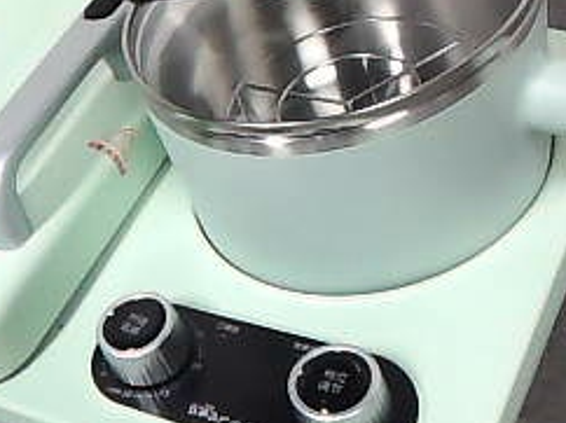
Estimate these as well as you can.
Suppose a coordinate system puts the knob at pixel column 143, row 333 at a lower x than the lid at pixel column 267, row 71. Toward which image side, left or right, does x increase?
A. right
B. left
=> A.
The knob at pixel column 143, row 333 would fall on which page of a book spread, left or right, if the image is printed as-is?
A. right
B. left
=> B.
